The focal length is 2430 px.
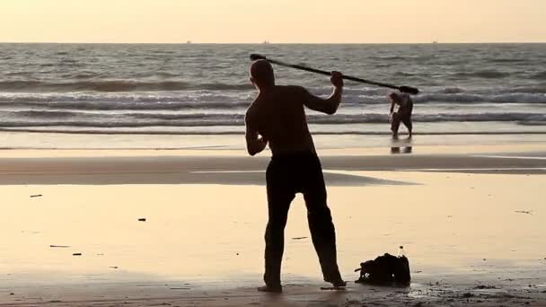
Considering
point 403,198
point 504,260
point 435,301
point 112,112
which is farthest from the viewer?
point 112,112

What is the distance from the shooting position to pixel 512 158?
35.7 m

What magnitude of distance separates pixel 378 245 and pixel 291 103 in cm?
370

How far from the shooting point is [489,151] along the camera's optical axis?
39000 mm

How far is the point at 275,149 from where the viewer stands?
15273mm

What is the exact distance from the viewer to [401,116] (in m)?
45.7

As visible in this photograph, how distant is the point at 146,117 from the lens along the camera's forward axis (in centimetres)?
5703

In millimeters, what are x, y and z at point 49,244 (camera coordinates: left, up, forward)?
(1724, -704, 18750)

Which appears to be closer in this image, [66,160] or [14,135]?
[66,160]

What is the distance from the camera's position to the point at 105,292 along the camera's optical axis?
14.9m

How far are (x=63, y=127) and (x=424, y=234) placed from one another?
32.0 meters

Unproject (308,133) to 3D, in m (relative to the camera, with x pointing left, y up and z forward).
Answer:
(-0.22, 0.13, 15.30)

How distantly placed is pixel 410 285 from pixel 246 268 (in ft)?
5.74

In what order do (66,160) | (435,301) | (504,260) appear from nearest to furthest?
(435,301) < (504,260) < (66,160)

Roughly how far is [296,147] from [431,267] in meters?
2.02

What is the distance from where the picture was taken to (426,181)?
28641 millimetres

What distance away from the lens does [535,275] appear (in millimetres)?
16141

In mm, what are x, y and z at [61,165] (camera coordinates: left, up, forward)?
(2890, -166, 33156)

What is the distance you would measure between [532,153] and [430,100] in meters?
33.8

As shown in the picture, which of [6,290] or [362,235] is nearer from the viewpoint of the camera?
[6,290]

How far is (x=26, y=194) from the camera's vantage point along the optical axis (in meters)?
25.8

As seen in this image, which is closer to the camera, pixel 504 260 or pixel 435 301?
pixel 435 301

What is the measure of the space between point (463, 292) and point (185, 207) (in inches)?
343
